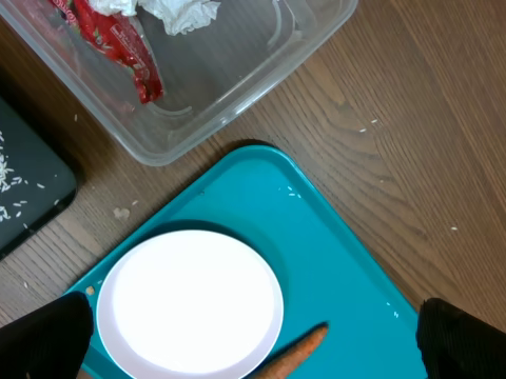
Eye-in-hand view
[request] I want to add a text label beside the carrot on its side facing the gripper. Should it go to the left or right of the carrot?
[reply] Left
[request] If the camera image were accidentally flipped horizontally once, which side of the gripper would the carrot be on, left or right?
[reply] Left
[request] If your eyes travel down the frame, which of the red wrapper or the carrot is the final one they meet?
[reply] The carrot
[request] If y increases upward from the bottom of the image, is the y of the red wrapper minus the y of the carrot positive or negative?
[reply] Positive
